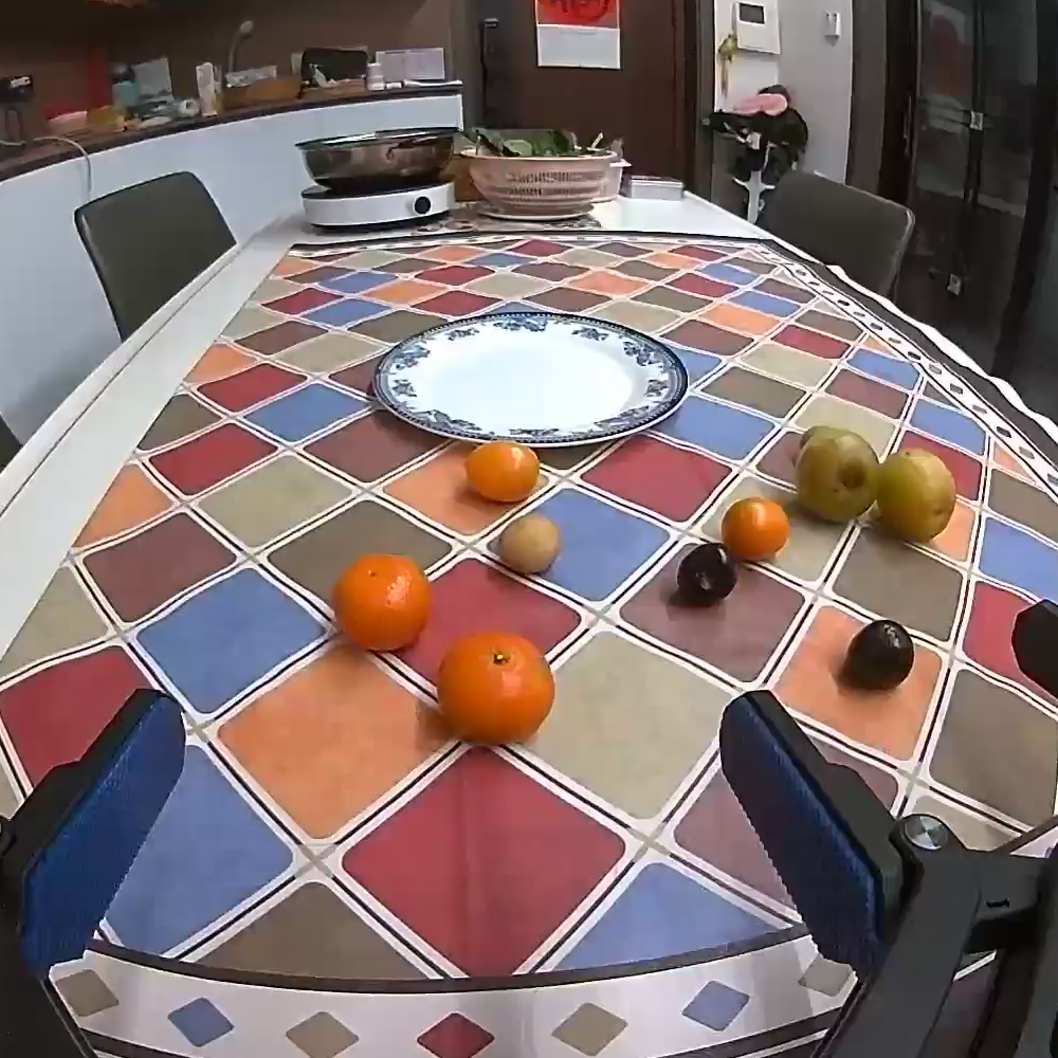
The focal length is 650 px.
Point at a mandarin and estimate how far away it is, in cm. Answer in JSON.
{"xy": [494, 687], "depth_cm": 21.1}
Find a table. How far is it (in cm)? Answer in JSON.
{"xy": [206, 290], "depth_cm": 73.9}
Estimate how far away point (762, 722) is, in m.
0.09
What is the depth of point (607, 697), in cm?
23.8
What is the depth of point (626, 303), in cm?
59.8
